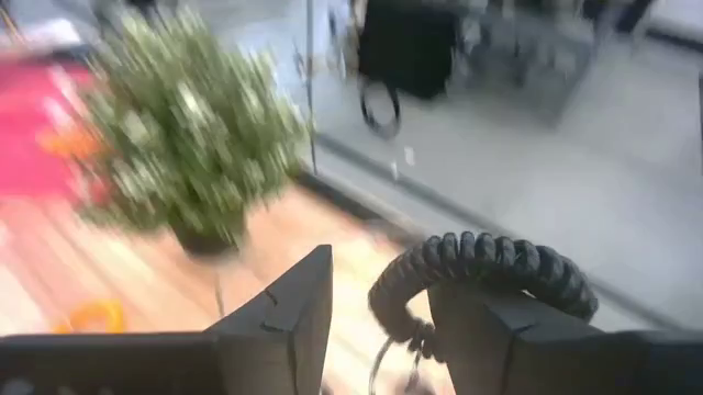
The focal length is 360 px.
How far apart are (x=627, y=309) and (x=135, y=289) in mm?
1794

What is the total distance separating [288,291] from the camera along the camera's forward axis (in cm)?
7.3

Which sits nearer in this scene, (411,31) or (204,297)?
(204,297)

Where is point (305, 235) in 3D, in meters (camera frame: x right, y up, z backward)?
(-0.047, -0.039, -0.398)

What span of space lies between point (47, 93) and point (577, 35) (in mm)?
2709

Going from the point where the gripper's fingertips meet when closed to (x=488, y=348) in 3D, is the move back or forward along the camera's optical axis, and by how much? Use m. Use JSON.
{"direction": "back", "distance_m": 0.040}

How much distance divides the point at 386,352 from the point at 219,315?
15.1 centimetres

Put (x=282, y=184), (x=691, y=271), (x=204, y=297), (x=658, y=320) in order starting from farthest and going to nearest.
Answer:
(x=691, y=271), (x=658, y=320), (x=204, y=297), (x=282, y=184)

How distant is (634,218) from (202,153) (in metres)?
2.291

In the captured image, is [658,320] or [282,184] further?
[658,320]

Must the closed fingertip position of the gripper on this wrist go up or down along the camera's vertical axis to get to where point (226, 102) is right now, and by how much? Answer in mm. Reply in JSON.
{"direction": "up", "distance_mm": 84}

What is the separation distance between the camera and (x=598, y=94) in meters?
2.892

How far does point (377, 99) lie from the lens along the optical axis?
7.644 feet

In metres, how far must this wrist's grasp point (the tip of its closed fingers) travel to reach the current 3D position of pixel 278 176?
0.180

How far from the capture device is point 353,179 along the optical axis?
180.2cm

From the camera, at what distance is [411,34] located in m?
2.159

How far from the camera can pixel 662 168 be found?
2.250 meters

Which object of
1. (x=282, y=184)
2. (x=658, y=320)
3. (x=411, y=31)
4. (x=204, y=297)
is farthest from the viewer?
(x=411, y=31)

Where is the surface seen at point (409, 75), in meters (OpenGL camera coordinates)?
(0.397, 0.817, -2.330)

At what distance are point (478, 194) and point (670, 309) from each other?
0.908 meters

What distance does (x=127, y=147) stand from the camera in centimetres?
22.9

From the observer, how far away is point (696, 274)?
64.53 inches

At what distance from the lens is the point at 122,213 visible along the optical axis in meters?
0.235

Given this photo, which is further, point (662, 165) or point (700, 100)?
point (700, 100)

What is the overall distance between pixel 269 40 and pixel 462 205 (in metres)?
2.121

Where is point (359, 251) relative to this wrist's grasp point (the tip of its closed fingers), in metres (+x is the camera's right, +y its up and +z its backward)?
(0.002, -0.038, -0.280)

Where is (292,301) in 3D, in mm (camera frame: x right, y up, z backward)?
(-11, -20, -69)
